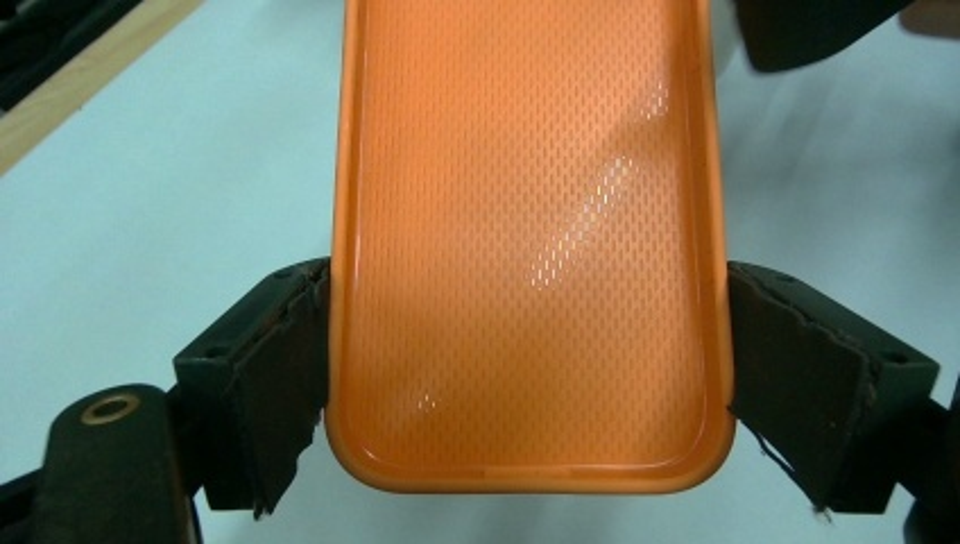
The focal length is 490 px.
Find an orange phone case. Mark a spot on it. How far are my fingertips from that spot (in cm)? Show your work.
Where the fingertips would meet: pixel (522, 305), depth: about 11.4 cm
Orange phone case: pixel (530, 368), depth: about 8.9 cm
Forward = object depth - fingertip depth = 8.9 - 11.4 = -2.5 cm
Right of the fingertips: about 0.0 cm
Down from the fingertips: about 1.0 cm
Distance = sqrt(forward^2 + right^2 + down^2) = sqrt((-2.5)^2 + 0.0^2 + 1.0^2) = 2.7 cm
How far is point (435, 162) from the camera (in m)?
0.094
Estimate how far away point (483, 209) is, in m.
0.093
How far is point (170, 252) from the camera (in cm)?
26.8
